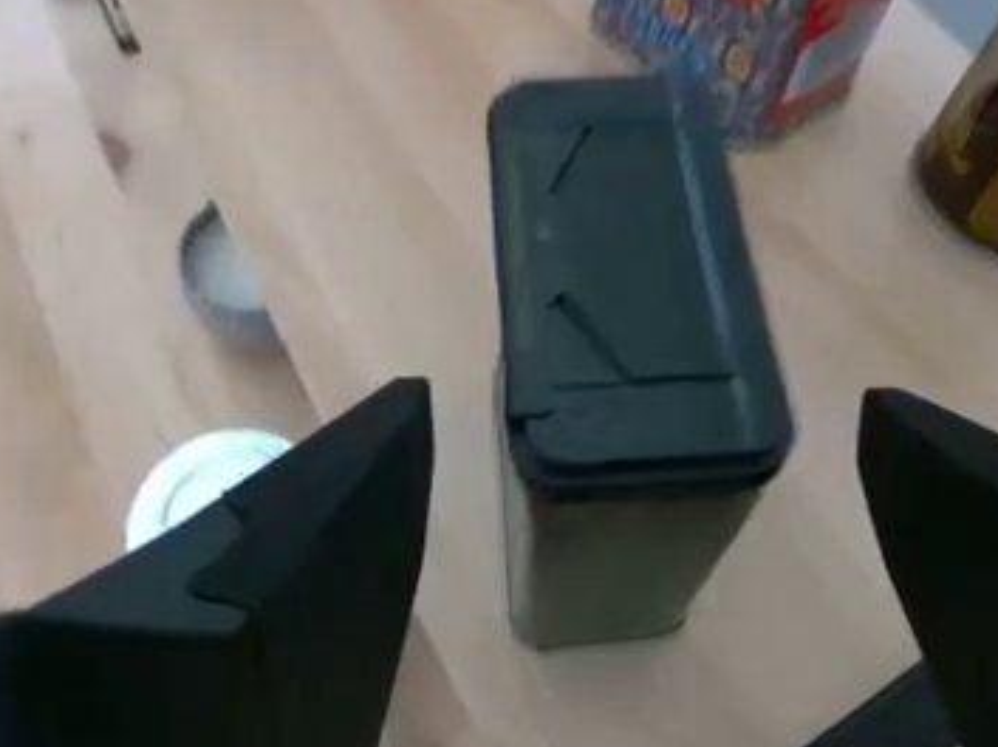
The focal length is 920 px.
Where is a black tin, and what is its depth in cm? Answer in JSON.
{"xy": [629, 343], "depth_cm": 10.1}
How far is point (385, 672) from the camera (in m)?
0.088
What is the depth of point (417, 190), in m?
0.215
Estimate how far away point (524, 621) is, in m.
0.148
